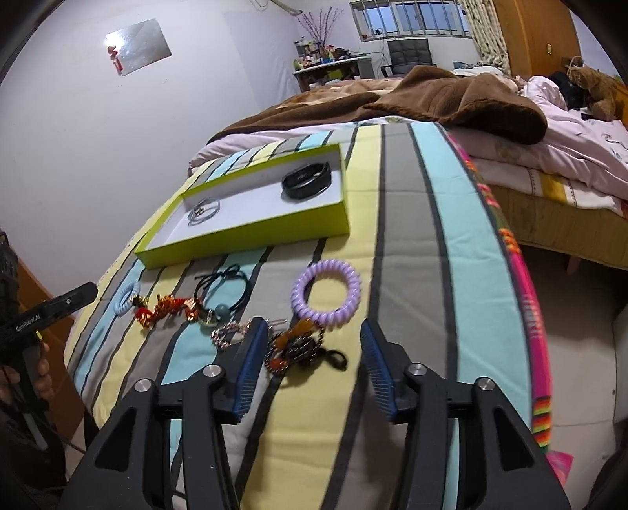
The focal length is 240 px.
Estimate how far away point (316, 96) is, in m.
0.932
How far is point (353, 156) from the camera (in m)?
0.326
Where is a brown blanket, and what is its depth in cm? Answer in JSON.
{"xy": [478, 101], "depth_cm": 32.9}
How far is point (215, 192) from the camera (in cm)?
35.3
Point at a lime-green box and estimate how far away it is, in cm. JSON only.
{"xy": [249, 204], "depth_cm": 30.2}
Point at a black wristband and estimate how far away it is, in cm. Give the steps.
Position in the image: (310, 184)
Edges: (284, 191), (331, 172)
Size in the image = √((331 - 284)² + (191 - 172)²) = 51 px
Real size ≈ 6.0 cm
Distance = focal length × real size / size in the image = 240 × 6.0 / 51 = 28.2 cm
